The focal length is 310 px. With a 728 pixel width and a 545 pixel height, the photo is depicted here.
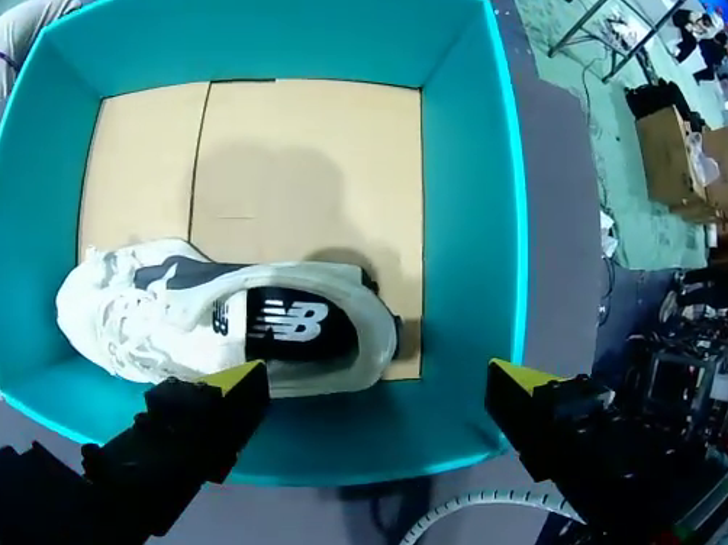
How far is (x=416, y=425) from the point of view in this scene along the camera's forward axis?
18.5 cm

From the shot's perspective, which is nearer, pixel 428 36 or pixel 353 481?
pixel 353 481

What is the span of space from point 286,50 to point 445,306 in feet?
0.805

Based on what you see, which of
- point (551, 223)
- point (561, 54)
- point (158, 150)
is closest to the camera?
point (158, 150)

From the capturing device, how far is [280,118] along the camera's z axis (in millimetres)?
243

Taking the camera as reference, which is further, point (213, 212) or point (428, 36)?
point (213, 212)

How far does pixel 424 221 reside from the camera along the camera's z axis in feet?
0.886

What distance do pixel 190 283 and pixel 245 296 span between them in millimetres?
35

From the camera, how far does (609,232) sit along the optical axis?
3.973ft

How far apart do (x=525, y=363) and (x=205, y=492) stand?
0.395 meters

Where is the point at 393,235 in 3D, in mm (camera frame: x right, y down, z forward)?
(26, -32, 266)

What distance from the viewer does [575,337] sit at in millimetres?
322

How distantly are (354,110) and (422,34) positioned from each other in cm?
9.7

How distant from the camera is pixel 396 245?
0.267m

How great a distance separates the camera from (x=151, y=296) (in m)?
0.156

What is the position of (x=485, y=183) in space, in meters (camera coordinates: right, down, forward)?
(0.072, -0.053, 0.168)

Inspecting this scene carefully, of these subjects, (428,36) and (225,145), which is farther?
(225,145)

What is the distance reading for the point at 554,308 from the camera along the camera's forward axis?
31.3 cm

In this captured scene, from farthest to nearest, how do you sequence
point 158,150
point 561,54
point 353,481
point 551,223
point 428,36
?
point 561,54 > point 551,223 > point 158,150 > point 428,36 > point 353,481

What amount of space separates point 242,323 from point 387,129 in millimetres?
209

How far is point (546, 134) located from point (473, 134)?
21.7 centimetres

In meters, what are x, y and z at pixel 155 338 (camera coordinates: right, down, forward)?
(-0.125, 0.041, 0.152)

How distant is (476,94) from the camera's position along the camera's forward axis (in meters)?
0.168
